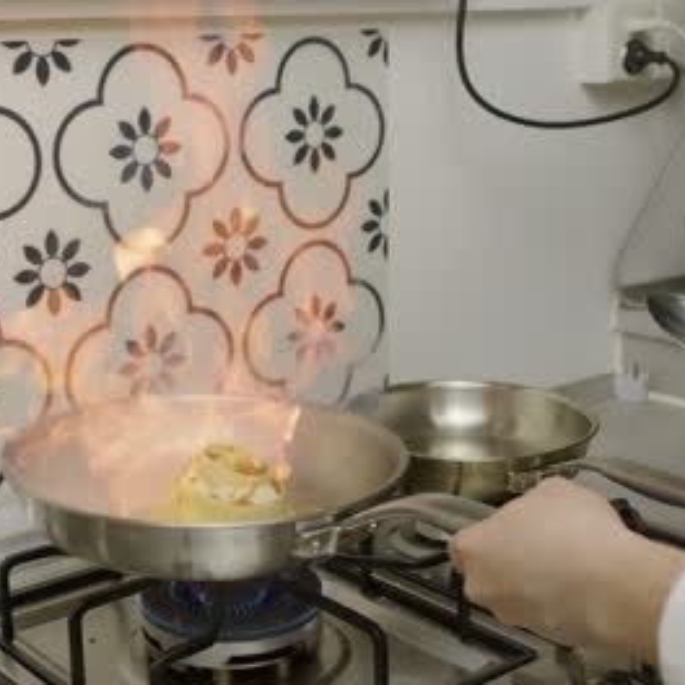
How far apart are the food in pan at pixel 227,489 and the saucepan at pixel 154,447 in real space, point to point (cm)?

12 cm

Longest side of the food in pan — how long (cm)?

7 cm

What depth does the camera see the saucepan at pixel 154,447 at (cm)?

142 cm

Let me know the depth of the food in pan. (Unit: cm)

131 cm

